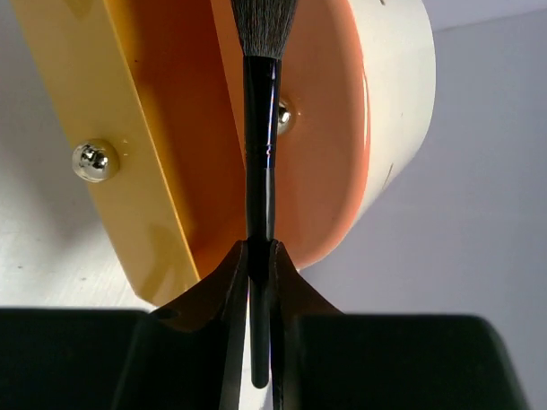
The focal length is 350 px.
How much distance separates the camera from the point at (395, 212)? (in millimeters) 591
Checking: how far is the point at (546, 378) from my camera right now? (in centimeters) 41.0
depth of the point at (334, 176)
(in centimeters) 18.9
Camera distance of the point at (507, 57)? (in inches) 23.4
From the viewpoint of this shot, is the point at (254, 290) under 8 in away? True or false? True.
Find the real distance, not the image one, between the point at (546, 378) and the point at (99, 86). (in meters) 0.543
